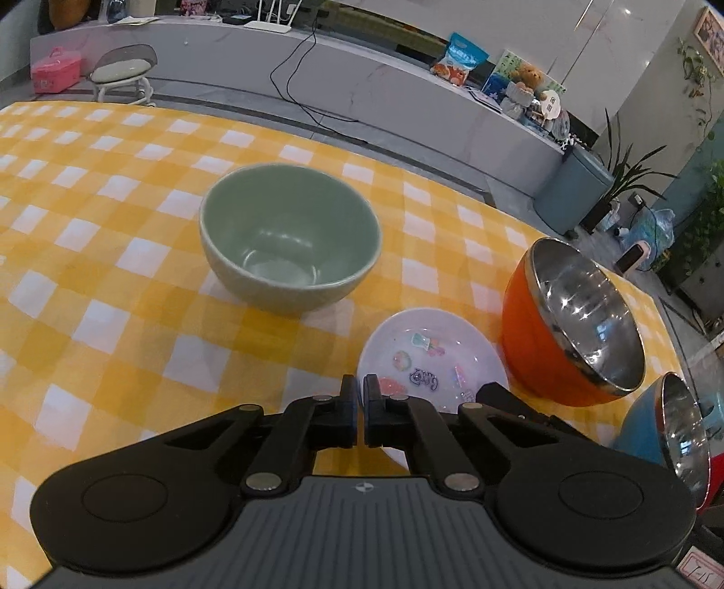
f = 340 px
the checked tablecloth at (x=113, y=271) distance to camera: 16 cm
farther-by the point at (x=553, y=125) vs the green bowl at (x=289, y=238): 110 cm
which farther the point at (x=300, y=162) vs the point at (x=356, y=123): the point at (x=356, y=123)
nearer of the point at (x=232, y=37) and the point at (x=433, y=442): the point at (x=433, y=442)
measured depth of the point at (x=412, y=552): 4 cm
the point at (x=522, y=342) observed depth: 18 cm
